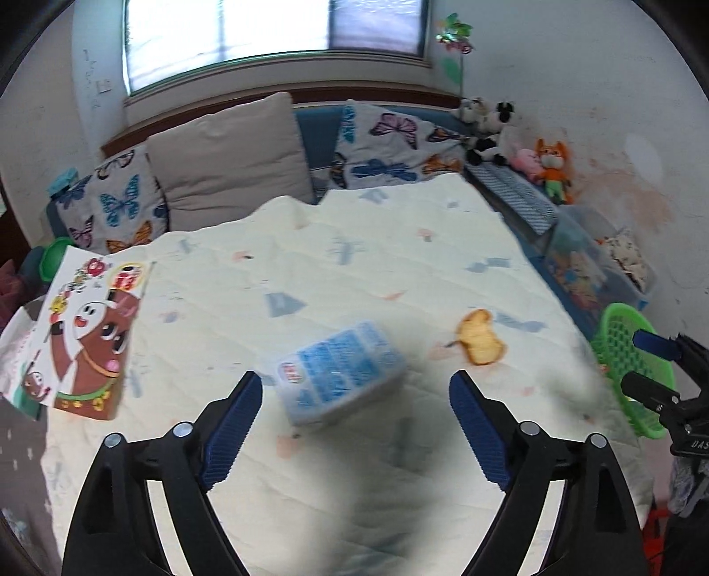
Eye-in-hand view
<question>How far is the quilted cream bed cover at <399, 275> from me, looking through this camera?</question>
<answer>34.8 centimeters</answer>
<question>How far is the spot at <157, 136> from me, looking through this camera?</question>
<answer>68.6 centimeters</answer>
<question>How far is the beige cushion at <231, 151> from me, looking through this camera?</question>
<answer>80.0 centimeters</answer>
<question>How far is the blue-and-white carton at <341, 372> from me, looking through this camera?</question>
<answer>21.6 centimeters</answer>
